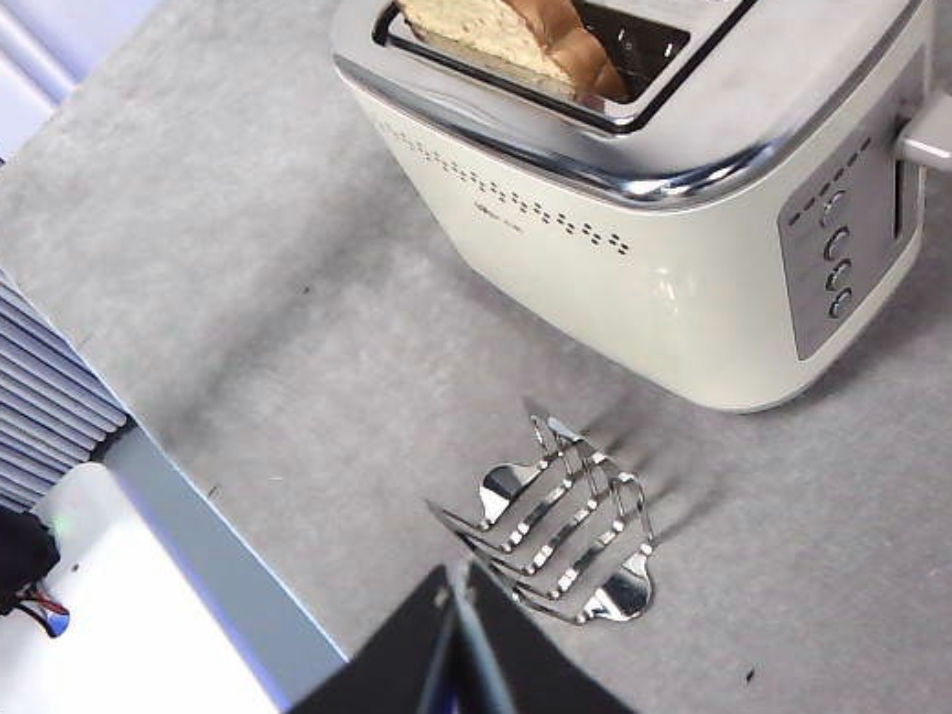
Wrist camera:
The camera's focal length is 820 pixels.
1. Estimate the sideways and vertical offset of the bread from the gripper's line of sight.
A. left: 0.027 metres, down: 0.098 metres
B. left: 0.027 metres, up: 0.098 metres
C. right: 0.027 metres, down: 0.098 metres
D. right: 0.027 metres, up: 0.098 metres
D
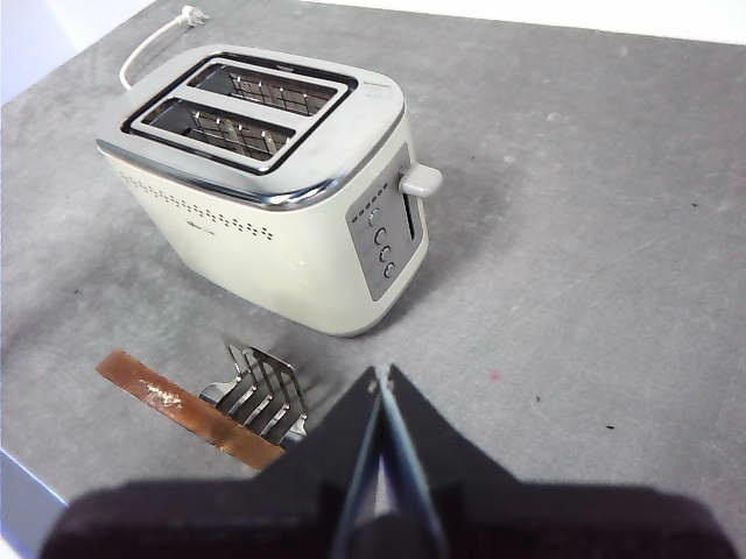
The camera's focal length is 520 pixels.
2. Estimate the sideways and vertical offset of the toaster from the gripper's line of sight.
A. left: 0.075 metres, up: 0.016 metres
B. right: 0.075 metres, up: 0.016 metres
A
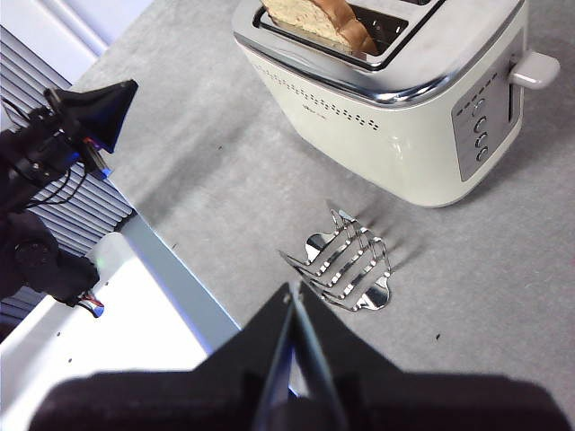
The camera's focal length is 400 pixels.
3. Estimate the sideways and vertical offset of the bread from the gripper's line of sight.
A. left: 0.025 metres, down: 0.097 metres
B. right: 0.025 metres, down: 0.097 metres
C. right: 0.025 metres, up: 0.097 metres
D. left: 0.025 metres, up: 0.097 metres
C
